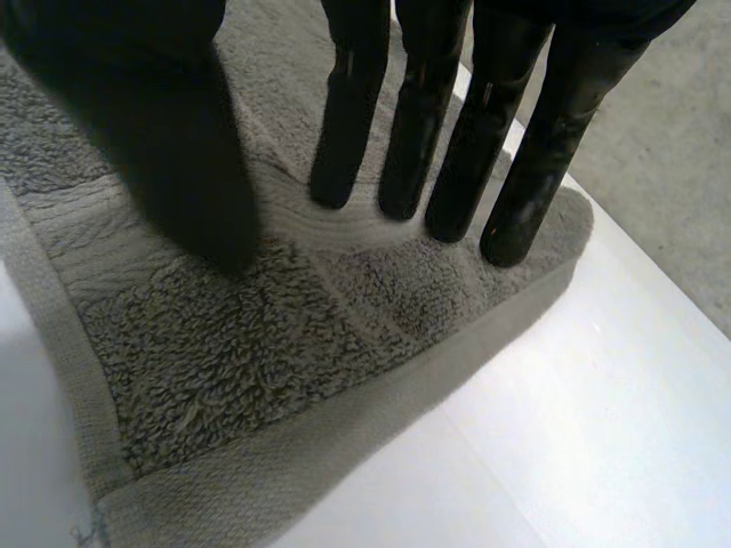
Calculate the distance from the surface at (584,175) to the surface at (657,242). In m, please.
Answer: Approximately 0.127 meters.
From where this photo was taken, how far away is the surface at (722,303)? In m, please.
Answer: Approximately 0.552 meters.
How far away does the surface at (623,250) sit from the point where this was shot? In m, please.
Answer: Approximately 0.534 meters.
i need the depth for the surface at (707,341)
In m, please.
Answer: Approximately 0.506 meters.
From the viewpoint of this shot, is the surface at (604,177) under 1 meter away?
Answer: Yes.
